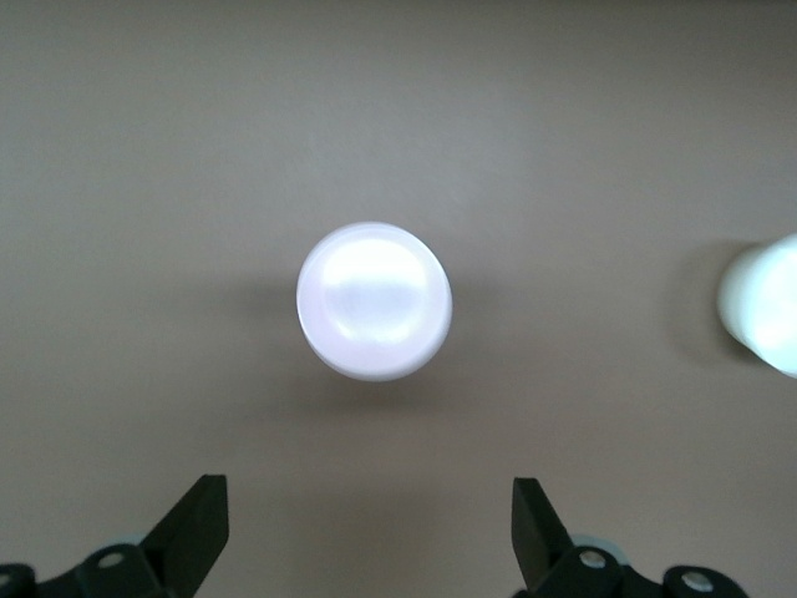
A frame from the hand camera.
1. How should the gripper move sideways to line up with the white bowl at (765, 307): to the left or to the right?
Right
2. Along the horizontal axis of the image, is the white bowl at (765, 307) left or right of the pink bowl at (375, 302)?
Right
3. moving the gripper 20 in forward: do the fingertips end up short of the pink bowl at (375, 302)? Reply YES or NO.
NO
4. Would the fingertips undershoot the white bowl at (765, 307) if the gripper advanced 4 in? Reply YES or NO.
YES
